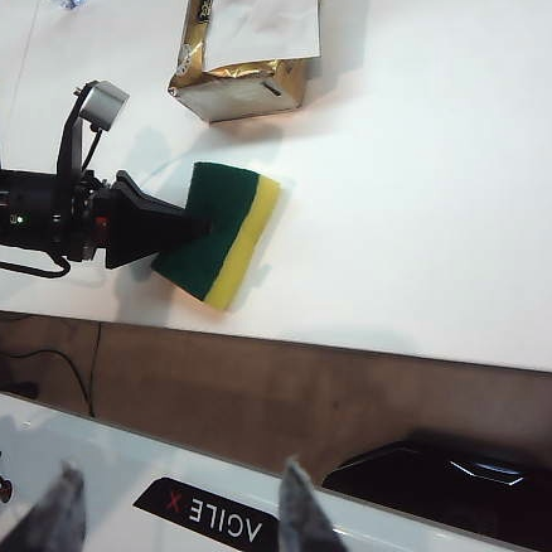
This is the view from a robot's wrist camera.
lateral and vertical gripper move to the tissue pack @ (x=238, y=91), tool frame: right: 0.1 cm, then down: 4.3 cm
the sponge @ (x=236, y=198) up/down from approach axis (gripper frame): down: 10.6 cm
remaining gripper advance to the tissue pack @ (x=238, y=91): 36.6 cm
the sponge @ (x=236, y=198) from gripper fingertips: 33.1 cm
